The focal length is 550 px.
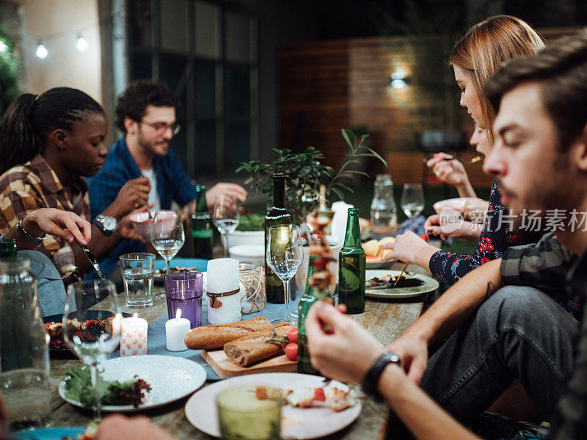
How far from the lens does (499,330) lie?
1257 mm

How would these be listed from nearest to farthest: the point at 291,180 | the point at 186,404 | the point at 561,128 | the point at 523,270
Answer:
the point at 561,128 → the point at 186,404 → the point at 523,270 → the point at 291,180

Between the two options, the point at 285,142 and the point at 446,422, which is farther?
the point at 285,142

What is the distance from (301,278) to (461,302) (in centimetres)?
59

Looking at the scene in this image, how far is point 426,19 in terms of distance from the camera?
10.8m

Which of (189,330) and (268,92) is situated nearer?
(189,330)

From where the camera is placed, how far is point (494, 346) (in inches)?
50.1

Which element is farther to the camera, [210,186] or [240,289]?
[210,186]

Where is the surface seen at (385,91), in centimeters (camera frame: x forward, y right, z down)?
(1075, 180, -251)

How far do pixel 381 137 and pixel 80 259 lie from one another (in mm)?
9190

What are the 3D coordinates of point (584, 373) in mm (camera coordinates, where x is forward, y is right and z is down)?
(716, 377, 199)

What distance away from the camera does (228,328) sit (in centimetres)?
133

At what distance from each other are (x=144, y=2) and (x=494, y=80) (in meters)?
6.97

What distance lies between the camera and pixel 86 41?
5.63 meters

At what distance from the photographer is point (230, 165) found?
10.0 metres

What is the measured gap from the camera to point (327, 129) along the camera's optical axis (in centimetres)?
1131

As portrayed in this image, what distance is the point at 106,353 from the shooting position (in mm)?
960

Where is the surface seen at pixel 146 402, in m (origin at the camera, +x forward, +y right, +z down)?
(1.01, -0.27, 0.33)

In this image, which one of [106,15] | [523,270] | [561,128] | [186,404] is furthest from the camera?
[106,15]

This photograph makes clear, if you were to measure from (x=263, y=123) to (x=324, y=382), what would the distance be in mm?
10193

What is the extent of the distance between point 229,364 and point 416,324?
0.43 metres

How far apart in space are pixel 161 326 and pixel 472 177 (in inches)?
354

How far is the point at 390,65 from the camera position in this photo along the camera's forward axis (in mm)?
10582
